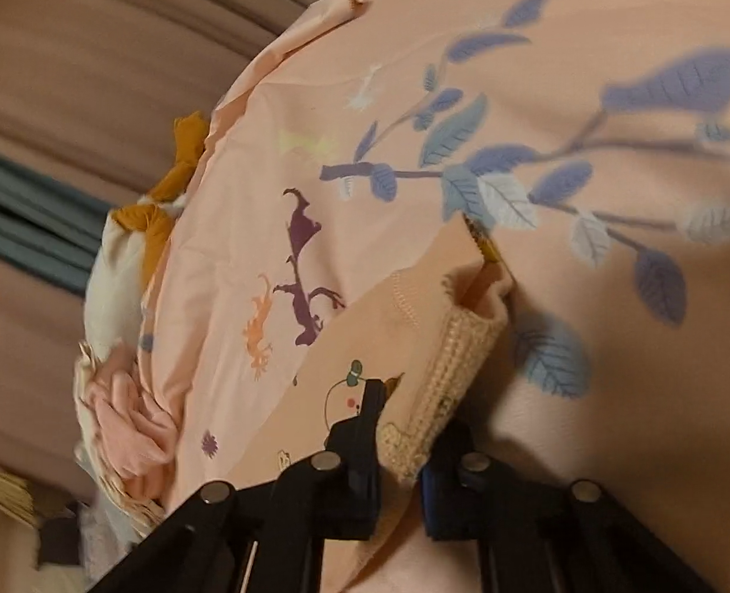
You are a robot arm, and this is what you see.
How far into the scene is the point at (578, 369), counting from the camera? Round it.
Around 9 cm
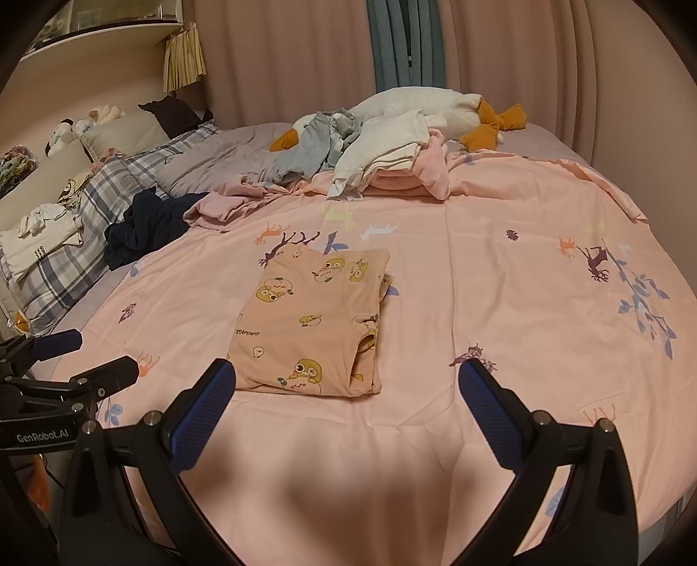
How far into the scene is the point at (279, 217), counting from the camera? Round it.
Around 56 cm
